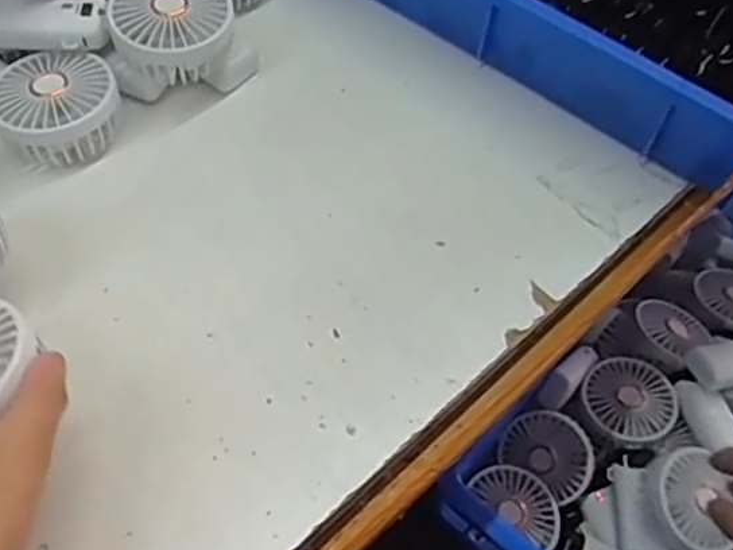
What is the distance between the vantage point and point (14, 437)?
1.135 ft

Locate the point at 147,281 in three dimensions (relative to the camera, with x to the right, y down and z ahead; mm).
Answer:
(-142, 4, 502)

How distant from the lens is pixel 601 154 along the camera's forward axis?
59.7 centimetres

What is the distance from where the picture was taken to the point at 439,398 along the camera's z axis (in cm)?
47.2

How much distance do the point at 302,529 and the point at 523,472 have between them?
38.6 centimetres

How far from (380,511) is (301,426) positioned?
66mm

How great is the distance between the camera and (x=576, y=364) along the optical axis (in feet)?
2.69

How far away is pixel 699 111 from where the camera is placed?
0.53 meters

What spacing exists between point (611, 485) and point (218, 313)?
1.534 ft

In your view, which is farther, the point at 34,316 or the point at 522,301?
the point at 522,301

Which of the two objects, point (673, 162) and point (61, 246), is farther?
point (673, 162)

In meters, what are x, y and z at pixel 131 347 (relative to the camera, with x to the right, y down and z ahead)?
(-0.143, 0.044, 0.470)

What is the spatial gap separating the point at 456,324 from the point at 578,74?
21.7cm

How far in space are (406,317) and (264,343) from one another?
0.09m

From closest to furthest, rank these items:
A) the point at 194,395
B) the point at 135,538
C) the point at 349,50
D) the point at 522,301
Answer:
the point at 135,538 → the point at 194,395 → the point at 522,301 → the point at 349,50

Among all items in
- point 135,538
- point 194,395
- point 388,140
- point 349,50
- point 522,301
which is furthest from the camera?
point 349,50

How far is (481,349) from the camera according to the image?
497 millimetres

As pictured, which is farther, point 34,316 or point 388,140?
point 388,140

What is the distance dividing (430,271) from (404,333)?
52 millimetres

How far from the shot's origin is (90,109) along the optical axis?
0.53 metres

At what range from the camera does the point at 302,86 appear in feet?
2.02

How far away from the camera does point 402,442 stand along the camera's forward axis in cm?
45.2

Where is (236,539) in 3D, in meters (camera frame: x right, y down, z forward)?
(-0.069, 0.140, 0.416)
